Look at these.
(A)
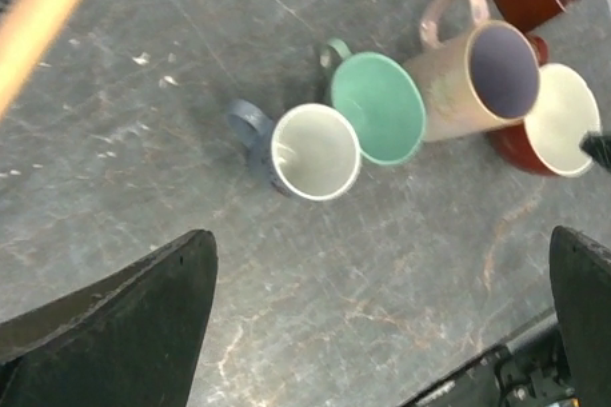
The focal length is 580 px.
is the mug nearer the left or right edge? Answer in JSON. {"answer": "right"}
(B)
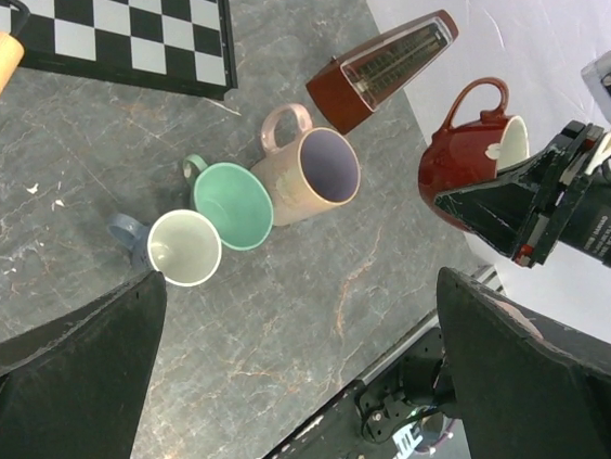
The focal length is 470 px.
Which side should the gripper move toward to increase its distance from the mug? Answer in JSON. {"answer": "right"}
